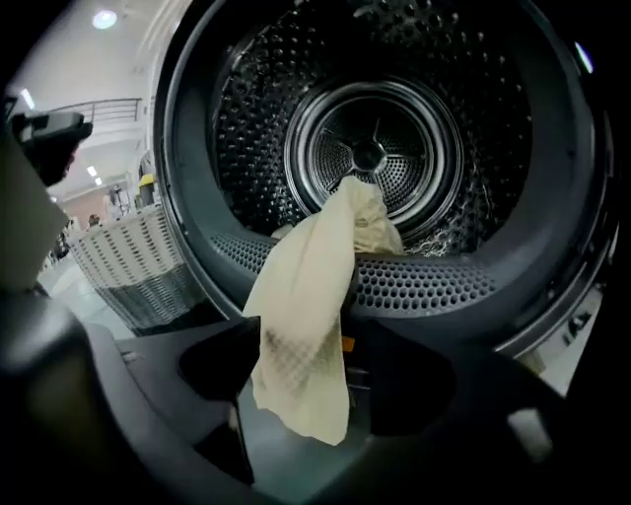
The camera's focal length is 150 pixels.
Give me the range from the camera to the drum at (371, 147). I need it in inches. Just the number.
15.4

Give me the range from the camera to the surface at (252, 123). I need it in inches. Just the number.
11.9

How much depth separates the surface at (253, 113) from the surface at (415, 172)? I need it in inches. Just the number.
3.0

How much distance separates the camera from the surface at (253, 169)? I need it in inches. Just the number.
14.2

Is distance camera to the surface at (440, 218) smaller than 7 inches? Yes or no?
No.

The surface at (414, 123) is how far from the camera? I need it in inches. Just the number.
12.0

How far from the surface at (252, 123) is the surface at (253, 113)? I need it in inches. Just the number.
1.0

